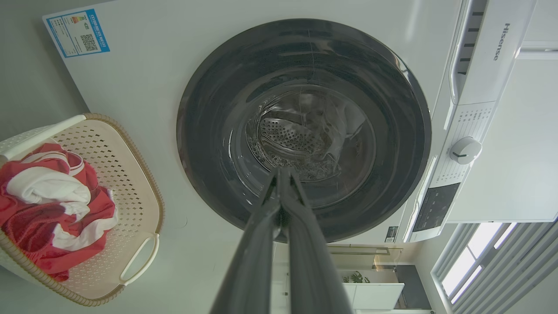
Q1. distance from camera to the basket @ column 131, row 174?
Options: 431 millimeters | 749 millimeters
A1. 431 millimeters

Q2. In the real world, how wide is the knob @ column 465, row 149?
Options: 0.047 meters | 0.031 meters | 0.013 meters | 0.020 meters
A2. 0.047 meters

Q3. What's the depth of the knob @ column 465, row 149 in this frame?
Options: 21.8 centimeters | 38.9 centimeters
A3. 38.9 centimeters

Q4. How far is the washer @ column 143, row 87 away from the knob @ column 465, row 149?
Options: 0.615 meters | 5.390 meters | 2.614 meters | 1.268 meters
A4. 0.615 meters

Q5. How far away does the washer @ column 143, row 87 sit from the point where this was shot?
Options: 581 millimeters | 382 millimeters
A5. 382 millimeters

